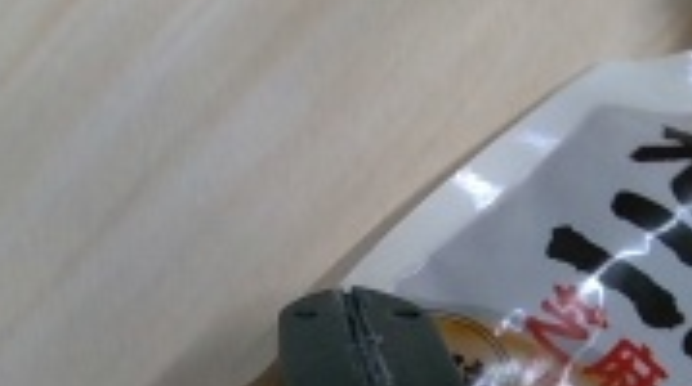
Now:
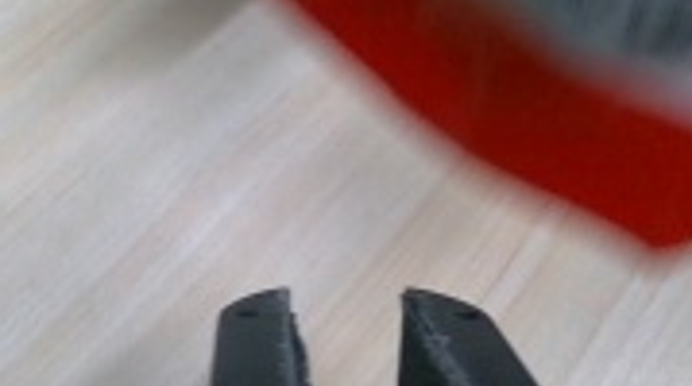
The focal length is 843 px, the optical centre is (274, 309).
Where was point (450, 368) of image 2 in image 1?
on the gripper
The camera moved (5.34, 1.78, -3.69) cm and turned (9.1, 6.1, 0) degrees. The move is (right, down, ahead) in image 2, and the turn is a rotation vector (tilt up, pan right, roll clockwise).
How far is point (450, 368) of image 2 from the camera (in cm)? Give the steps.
Match in image 1: it moves with the camera, so can't triangulate
Depth ≈ 8.8 cm
